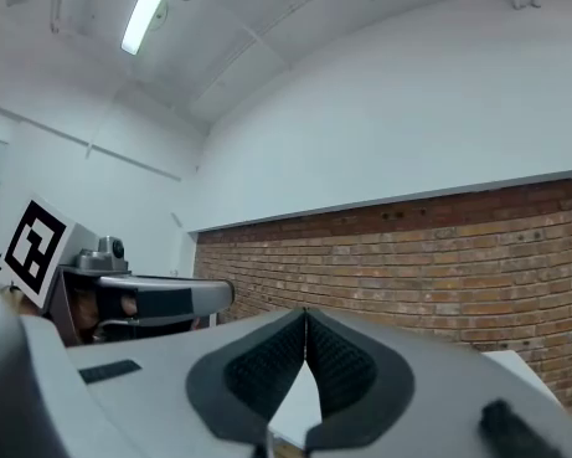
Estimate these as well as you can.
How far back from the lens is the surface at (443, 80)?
About 0.632 m.
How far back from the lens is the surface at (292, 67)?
About 1.612 m.
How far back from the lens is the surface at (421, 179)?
About 0.692 m.
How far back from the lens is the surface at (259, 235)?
About 1.567 m.
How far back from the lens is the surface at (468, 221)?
About 0.628 m.
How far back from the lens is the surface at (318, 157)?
About 1.119 m.
